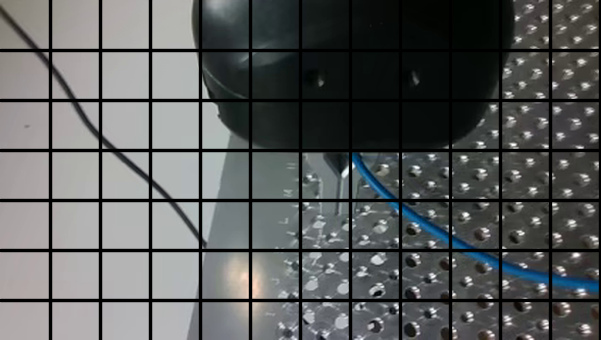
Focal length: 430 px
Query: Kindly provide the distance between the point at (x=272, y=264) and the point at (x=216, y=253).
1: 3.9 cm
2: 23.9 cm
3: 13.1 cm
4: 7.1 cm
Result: 1
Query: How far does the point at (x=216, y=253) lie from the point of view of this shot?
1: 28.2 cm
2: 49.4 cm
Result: 1
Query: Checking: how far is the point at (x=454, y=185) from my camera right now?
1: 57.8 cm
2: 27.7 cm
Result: 2
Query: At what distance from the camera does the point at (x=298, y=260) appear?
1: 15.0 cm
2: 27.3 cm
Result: 2
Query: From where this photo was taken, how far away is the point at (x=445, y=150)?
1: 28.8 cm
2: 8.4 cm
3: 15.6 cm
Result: 1
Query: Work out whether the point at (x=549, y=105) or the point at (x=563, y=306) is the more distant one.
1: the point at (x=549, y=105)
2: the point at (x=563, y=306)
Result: 1
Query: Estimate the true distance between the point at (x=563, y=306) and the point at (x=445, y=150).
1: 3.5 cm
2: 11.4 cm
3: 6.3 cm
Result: 2
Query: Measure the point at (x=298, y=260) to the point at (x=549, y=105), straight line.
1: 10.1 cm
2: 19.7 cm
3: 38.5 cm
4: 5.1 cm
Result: 2
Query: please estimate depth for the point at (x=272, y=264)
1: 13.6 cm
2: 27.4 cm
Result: 2
